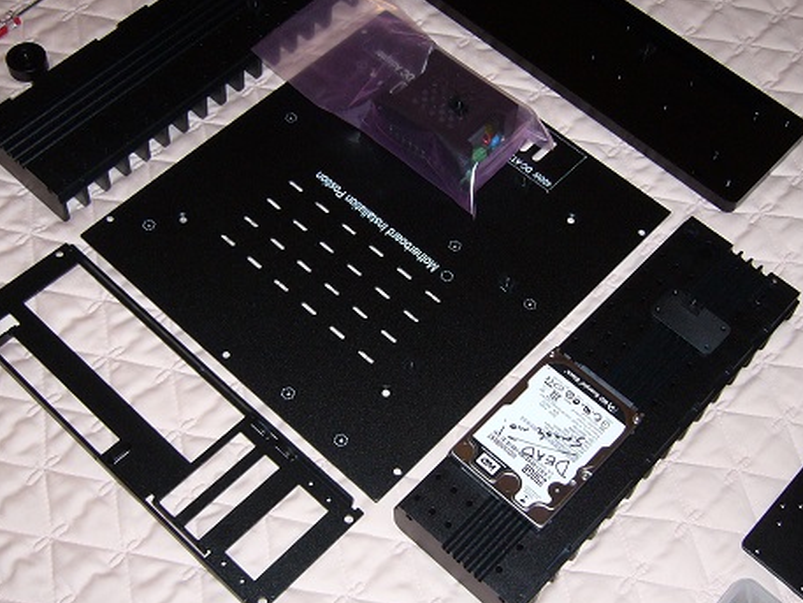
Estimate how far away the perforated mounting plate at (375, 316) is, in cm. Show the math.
Endpoints: (273, 414), (555, 132)
Real span ≈ 27.3 cm
Span in pixels = sqrt((555 - 273)^2 + (414 - 132)^2) = 399 px
Focal length ≈ 1140 px
Depth = focal length * real span / span in pixels = 1140 * 27.3 / 399 = 78.0 cm
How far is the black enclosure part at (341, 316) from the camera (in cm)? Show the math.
Endpoints: (273, 413), (558, 131)
Real span ≈ 27.4 cm
Span in pixels = sqrt((558 - 273)^2 + (413 - 131)^2) = 401 px
Depth = focal length * real span / span in pixels = 1140 * 27.4 / 401 = 77.9 cm
